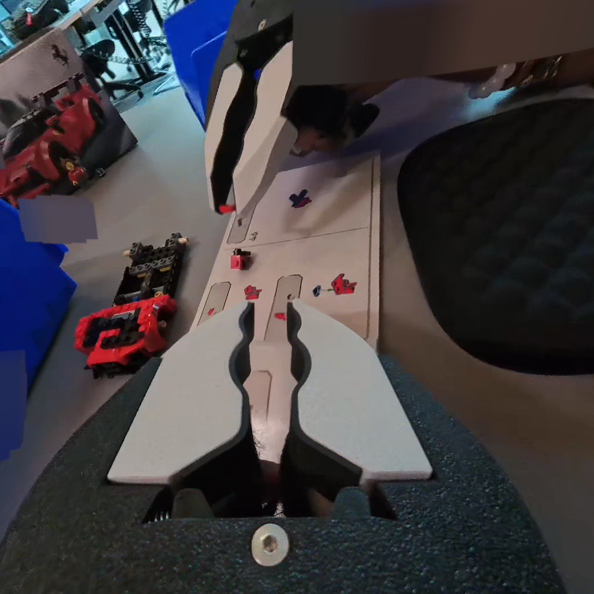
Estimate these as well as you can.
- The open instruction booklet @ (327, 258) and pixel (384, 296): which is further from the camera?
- Probably the open instruction booklet @ (327, 258).
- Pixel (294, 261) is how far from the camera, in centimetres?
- About 22.9 cm.
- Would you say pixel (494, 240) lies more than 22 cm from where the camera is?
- no
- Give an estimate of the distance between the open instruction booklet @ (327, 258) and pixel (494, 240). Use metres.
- Roughly 0.093 m in a straight line.
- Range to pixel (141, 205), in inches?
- Estimated at 14.3 in.
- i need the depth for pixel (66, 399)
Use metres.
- 0.212 m or so.
